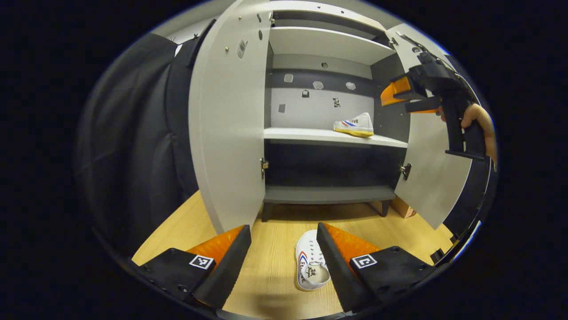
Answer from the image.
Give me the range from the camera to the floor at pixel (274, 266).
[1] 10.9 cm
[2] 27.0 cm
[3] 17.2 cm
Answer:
[2] 27.0 cm
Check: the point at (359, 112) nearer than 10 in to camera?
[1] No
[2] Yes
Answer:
[1] No
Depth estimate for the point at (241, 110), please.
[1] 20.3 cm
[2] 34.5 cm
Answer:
[1] 20.3 cm
